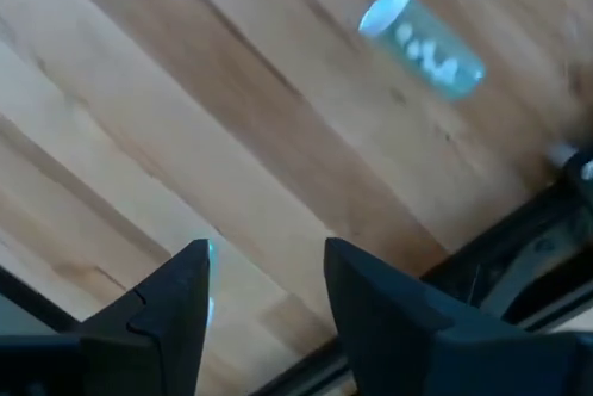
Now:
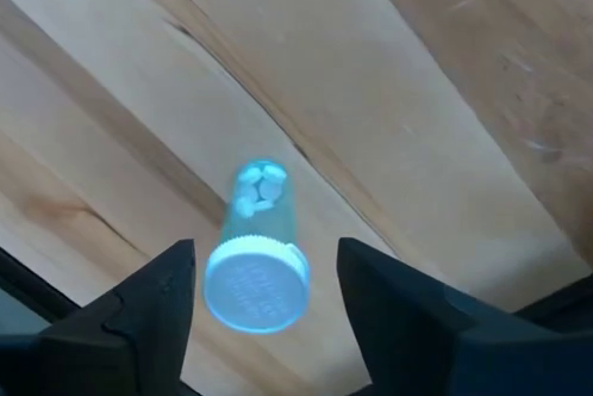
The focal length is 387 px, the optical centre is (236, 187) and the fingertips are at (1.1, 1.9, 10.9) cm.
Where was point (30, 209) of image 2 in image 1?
[63, 271]
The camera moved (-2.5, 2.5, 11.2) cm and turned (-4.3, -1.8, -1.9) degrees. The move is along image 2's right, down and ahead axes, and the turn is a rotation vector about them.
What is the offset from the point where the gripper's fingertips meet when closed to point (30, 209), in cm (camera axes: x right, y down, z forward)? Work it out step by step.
In image 1: (63, 271)
Lens distortion: small
Corrected for the turn = (63, 271) rotated by (4.3, 1.8, 1.9) degrees = (77, 235)
Disparity in x = 77 - 30 = 47 px
Pixels from centre = 77 - 236 = -159 px
Depth = (focal length * move right - pixels from centre * move ahead) / disparity = (387 * (-2.5) - (-159) * 11.2) / 47 = (-967.5 - (-1780.8)) / 47 = 813.3 / 47 = 17.3 cm
Right of the camera = (x - centre x) * depth / focal length = (30 - 236) * 17.3 / 387 = -9.2 cm
Down from the camera = (y - centre y) * depth / focal length = (209 - 187) * 17.3 / 387 = 1.0 cm
Offset = (right, down, depth) - fingertips = (-9.2, 1.0, 17.3) - (1.1, 1.9, 10.9) = (-10.3, -0.9, 6.4) cm
If I closed now, would that point be between the fingertips? no
